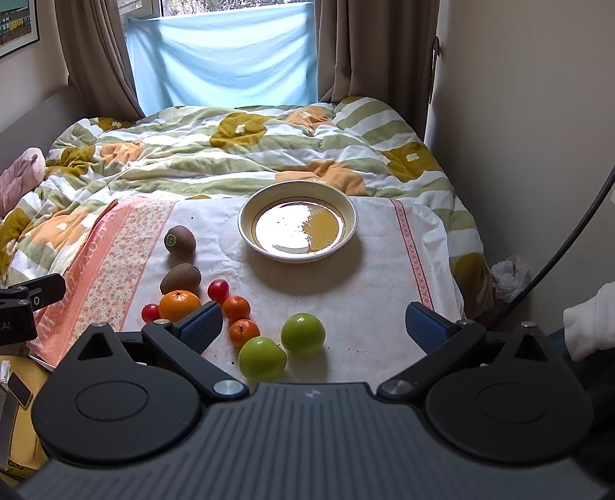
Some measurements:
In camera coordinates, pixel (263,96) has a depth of 153.3 centimeters.
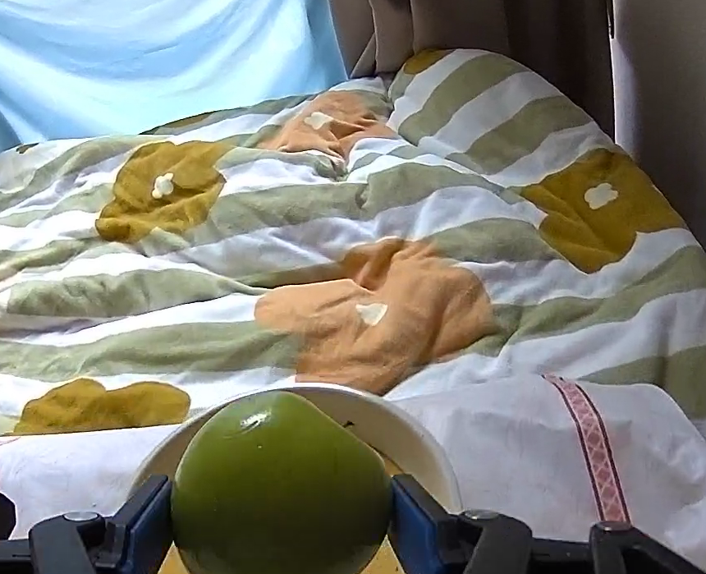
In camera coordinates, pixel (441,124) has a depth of 105.7 centimeters.
